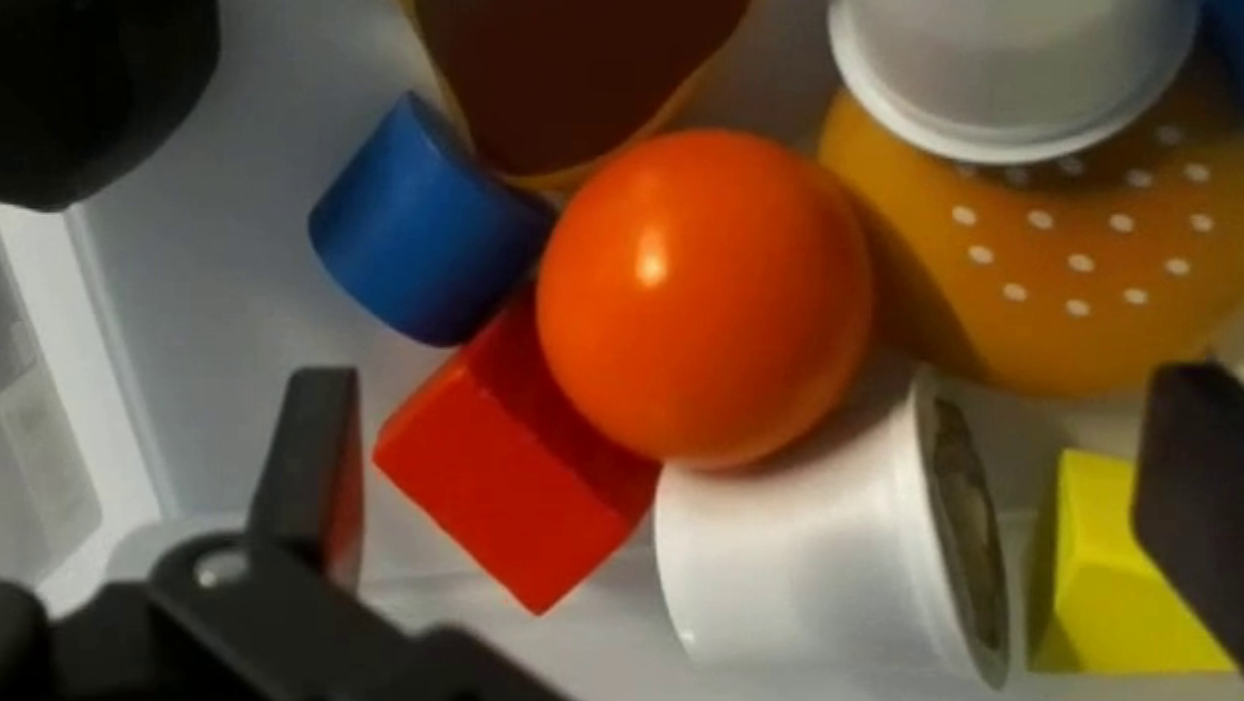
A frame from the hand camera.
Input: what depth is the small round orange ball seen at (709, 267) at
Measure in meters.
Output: ~0.204 meters
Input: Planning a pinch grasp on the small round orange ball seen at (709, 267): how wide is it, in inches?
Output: ~1.9 inches
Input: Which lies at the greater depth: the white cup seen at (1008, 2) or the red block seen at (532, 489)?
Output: The red block
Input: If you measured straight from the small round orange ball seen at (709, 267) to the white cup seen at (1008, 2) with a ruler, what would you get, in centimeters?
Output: ~5.5 centimeters
